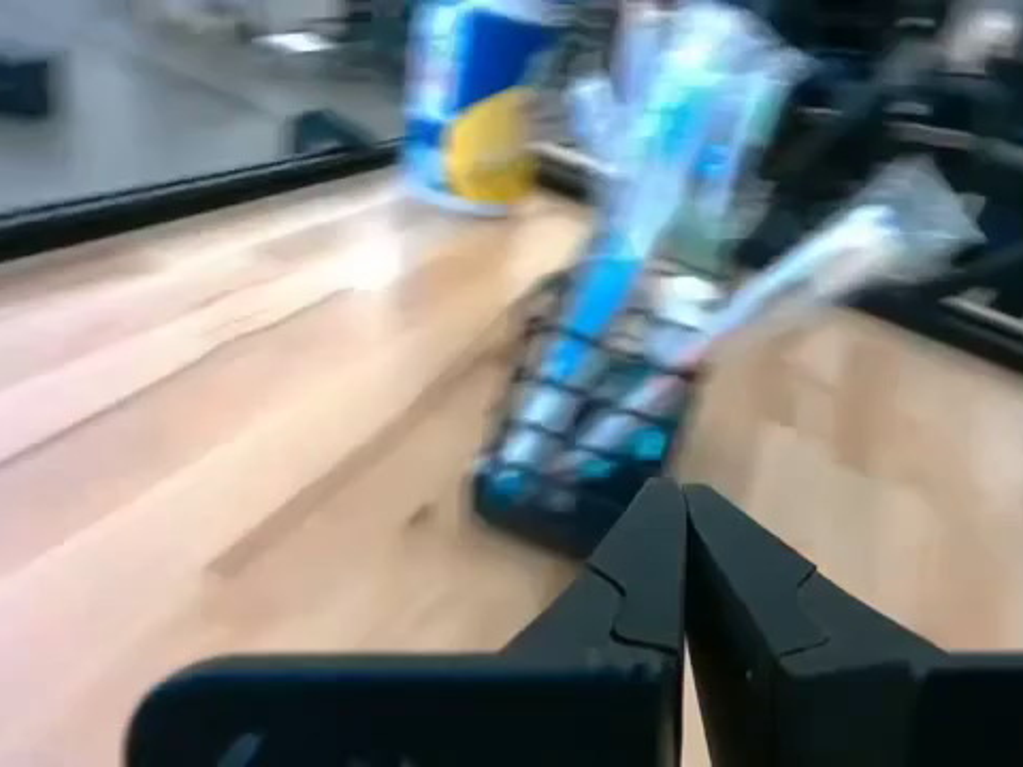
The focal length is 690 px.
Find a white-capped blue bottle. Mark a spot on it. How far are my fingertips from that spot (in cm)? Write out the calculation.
Where the fingertips would meet: pixel (679, 511), depth: about 11.0 cm
White-capped blue bottle: pixel (478, 39), depth: about 50.5 cm
Forward = object depth - fingertip depth = 50.5 - 11.0 = 39.5 cm
Right of the fingertips: about -11.1 cm
Down from the fingertips: about -27.7 cm
Straight-line distance = sqrt(forward^2 + right^2 + down^2) = sqrt(39.5^2 + (-11.1)^2 + (-27.7)^2) = 49.5 cm
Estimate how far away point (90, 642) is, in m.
0.21
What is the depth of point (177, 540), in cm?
25.7
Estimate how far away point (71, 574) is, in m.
0.23
